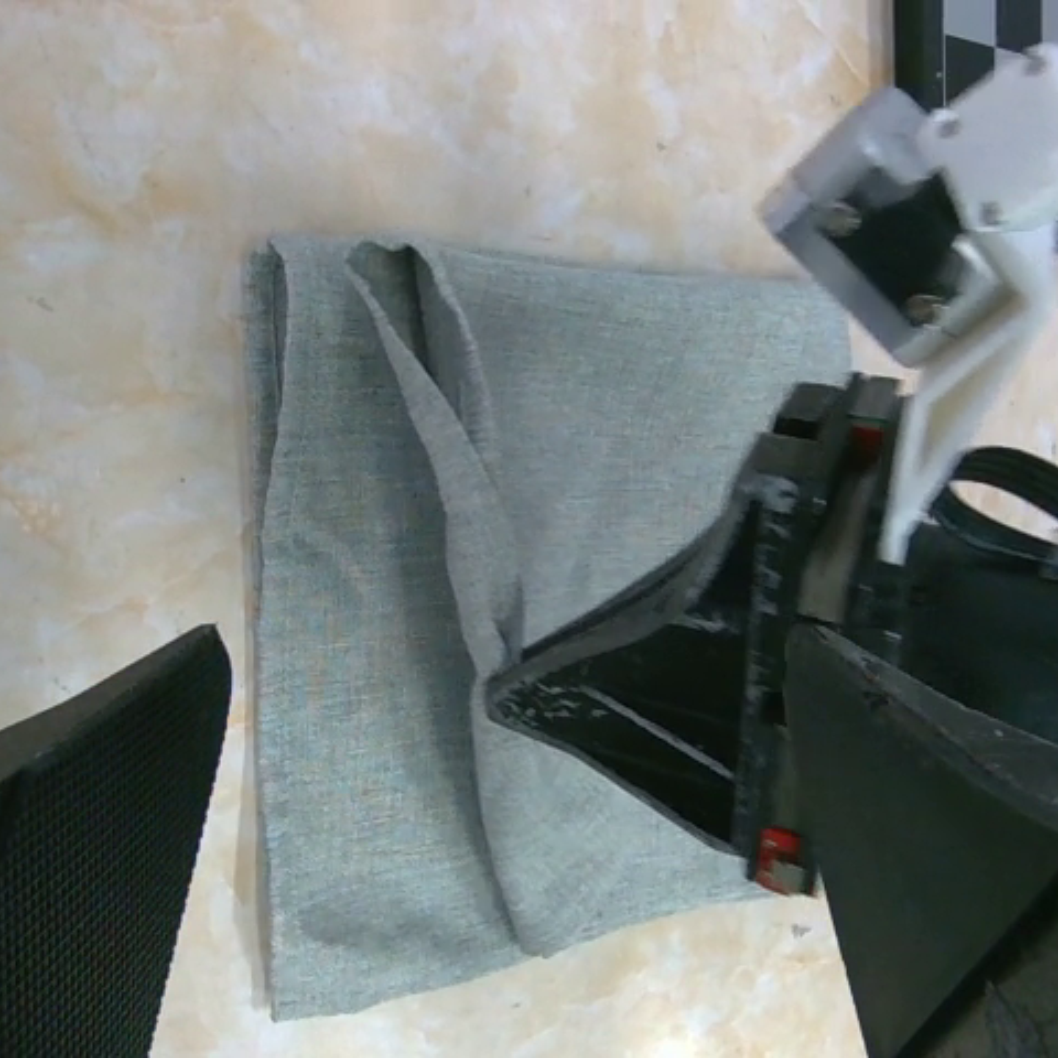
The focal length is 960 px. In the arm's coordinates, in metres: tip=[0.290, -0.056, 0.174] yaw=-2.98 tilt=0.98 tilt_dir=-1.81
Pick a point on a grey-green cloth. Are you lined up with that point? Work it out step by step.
Grey-green cloth: pixel (514, 406)
Going straight down, the gripper lands at: (244, 595)
Offset right in the picture ≈ 0.092 m
Offset up in the picture ≈ 0.063 m
Picture right, in the arm's axes = (cos(yaw), sin(yaw)) = (cos(-2.98), sin(-2.98)) = (-0.987, -0.161)
Picture up, in the arm's axes = (-sin(yaw), cos(yaw)) = (0.161, -0.987)
Move = offset right × picture right + offset up × picture up = 0.092 × (-0.987, -0.161) + 0.063 × (0.161, -0.987) = (-0.081, -0.077) m
Target = tip + move = (0.290, -0.056) + (-0.081, -0.077) = (0.209, -0.133) m
Distance to move = √((-0.081)² + (-0.077)²) = 0.112 m
Lined up (within 0.02 m)? 0.112 ≥ 0.02, so no
